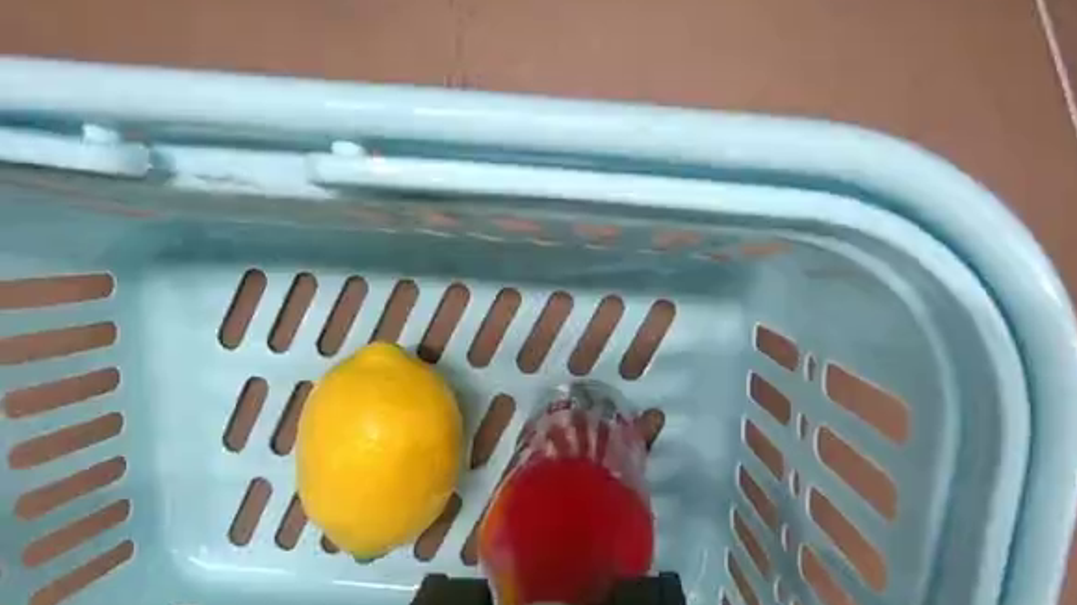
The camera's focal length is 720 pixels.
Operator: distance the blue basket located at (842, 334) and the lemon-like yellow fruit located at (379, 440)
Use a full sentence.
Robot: As the crow flies, the blue basket located at (842, 334) to the lemon-like yellow fruit located at (379, 440) is 16.6 centimetres.
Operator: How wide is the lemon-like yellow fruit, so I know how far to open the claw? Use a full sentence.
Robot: A gripper closing on the lemon-like yellow fruit needs an opening of about 7.4 centimetres.
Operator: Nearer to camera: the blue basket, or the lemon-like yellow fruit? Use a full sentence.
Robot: Between the lemon-like yellow fruit and the blue basket, the nearer to the camera turns out to be the blue basket.
